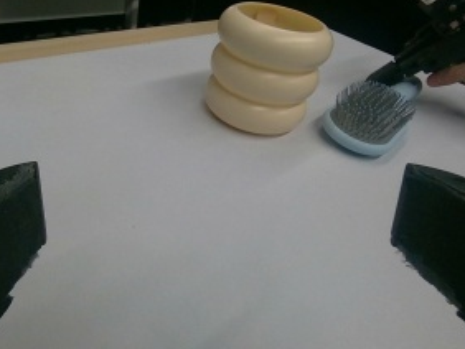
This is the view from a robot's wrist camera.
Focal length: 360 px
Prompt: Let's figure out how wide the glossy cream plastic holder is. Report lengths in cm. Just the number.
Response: 9.5

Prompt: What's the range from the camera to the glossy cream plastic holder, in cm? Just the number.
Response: 28.5

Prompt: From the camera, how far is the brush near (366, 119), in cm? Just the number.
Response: 33.2

